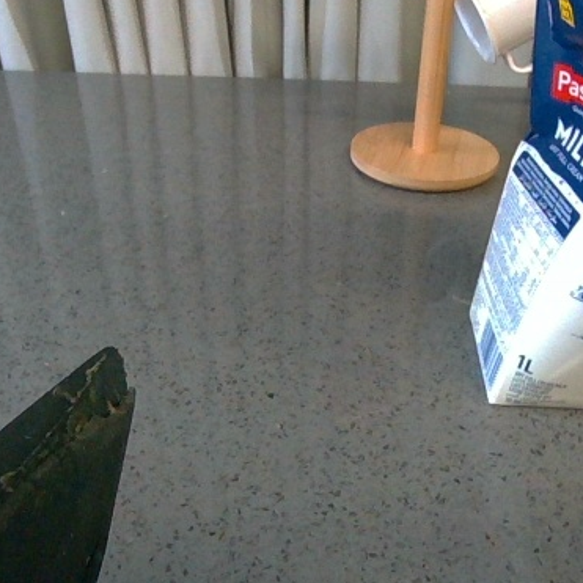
Prompt: Taking min over x of the image's centre point and the wooden mug tree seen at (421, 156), which would be picked, the centre or the object?
Response: the centre

Prompt: From the wrist camera's view, which side of the wooden mug tree faces away from the gripper: right or left?
Response: right

